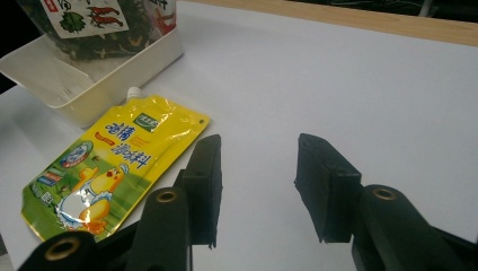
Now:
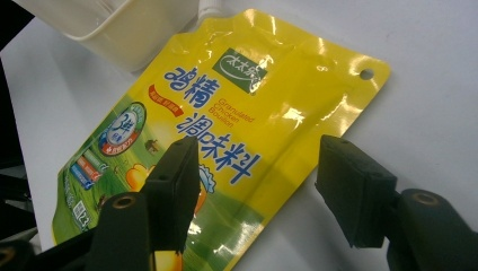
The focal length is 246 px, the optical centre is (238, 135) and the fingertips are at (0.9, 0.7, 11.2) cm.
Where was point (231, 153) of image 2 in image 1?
[138, 156]
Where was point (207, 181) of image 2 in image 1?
[125, 169]
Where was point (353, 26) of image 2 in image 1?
[201, 102]
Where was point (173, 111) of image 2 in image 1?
[109, 143]
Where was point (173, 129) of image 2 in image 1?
[108, 150]
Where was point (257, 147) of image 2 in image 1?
[151, 152]
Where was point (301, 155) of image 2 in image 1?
[171, 153]
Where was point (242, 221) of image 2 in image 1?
[141, 186]
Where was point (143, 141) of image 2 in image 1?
[91, 157]
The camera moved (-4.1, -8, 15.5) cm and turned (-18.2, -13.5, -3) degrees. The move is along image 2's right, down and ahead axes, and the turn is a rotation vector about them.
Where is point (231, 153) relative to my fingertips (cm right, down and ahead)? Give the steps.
Match in image 1: (138, 156)
Lens distortion: small
Corrected for the turn = (138, 156) rotated by (18.2, 13.5, 3) degrees = (201, 74)
Disparity in y = 74 - 153 = -79 px
Pixels from centre = 74 - 135 = -61 px
Depth = (focal length * move down - pixels from centre * move ahead) / disparity = (246 * (-8) - (-61) * 15.5) / (-79) = (-1968 - (-945.5)) / (-79) = -1022.5 / (-79) = 12.9 cm
Right of the camera = (x - centre x) * depth / focal length = (231 - 238) * 12.9 / 246 = -0.4 cm
Down from the camera = (y - centre y) * depth / focal length = (153 - 135) * 12.9 / 246 = 0.9 cm
From the fingertips = (right, down, depth) - fingertips = (-0.4, 0.9, 12.9) - (0.9, 0.7, 11.2) = (-1.3, 0.2, 1.7) cm
If I closed now, would that point be between the fingertips? maybe
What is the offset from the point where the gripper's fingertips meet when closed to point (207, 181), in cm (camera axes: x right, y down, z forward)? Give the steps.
Match in image 1: (125, 169)
Lens distortion: small
Corrected for the turn = (125, 169) rotated by (18.2, 13.5, 3) degrees = (190, 86)
Disparity in y = 86 - 181 = -95 px
Pixels from centre = 86 - 135 = -49 px
Depth = (focal length * move down - pixels from centre * move ahead) / disparity = (246 * (-8) - (-49) * 15.5) / (-95) = (-1968 - (-759.5)) / (-95) = -1208.5 / (-95) = 12.7 cm
Right of the camera = (x - centre x) * depth / focal length = (207 - 238) * 12.7 / 246 = -1.6 cm
Down from the camera = (y - centre y) * depth / focal length = (181 - 135) * 12.7 / 246 = 2.4 cm
From the fingertips = (right, down, depth) - fingertips = (-1.6, 2.4, 12.7) - (0.9, 0.7, 11.2) = (-2.5, 1.7, 1.5) cm
If I closed now, would that point be between the fingertips? no
